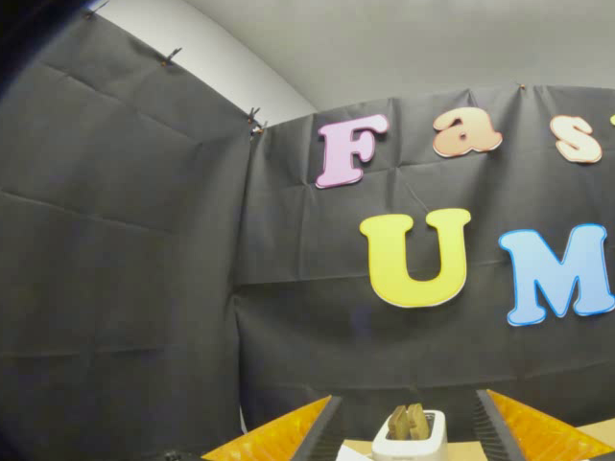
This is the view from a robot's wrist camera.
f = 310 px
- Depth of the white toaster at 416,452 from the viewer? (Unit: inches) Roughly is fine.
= 15
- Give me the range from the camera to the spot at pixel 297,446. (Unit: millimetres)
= 92
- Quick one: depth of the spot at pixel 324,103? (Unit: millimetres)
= 2914
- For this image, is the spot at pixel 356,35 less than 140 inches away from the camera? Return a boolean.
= True
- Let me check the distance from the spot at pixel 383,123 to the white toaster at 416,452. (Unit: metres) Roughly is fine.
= 1.22
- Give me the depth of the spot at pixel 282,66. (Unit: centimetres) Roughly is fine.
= 252
